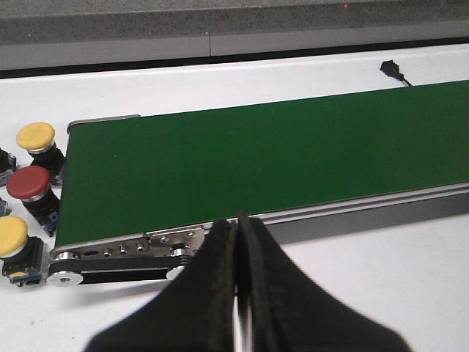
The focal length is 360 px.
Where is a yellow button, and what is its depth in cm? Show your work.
Pixel: (34, 136)
Edge pixels: (17, 136), (53, 136)
Size in pixels = 53 - 17 = 36 px
Physical size ≈ 3.6 cm
Distance = focal length · physical size / size in pixels = 360 · 3.6 / 36 = 36.0 cm
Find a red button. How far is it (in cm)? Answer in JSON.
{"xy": [26, 183], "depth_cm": 34.4}
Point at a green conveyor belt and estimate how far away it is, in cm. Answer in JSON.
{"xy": [163, 171], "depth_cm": 36.5}
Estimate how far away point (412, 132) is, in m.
0.411
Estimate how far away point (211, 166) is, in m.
0.371
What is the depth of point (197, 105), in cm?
53.1
